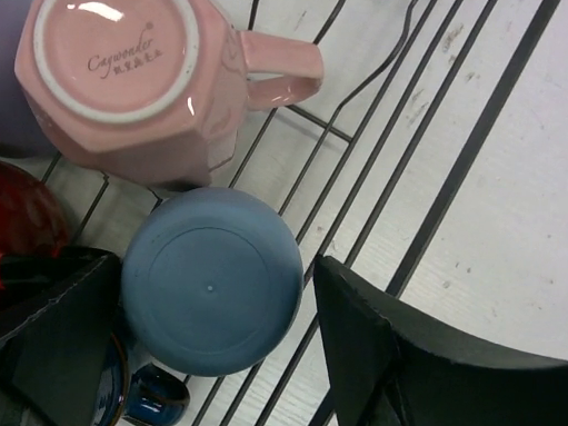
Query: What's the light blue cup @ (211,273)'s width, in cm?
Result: 5.5 centimetres
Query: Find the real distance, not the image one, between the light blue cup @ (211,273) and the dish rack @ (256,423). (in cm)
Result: 16.5 centimetres
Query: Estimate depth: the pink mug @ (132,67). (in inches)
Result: 4.8 inches
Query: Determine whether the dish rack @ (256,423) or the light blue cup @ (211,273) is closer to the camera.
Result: the light blue cup
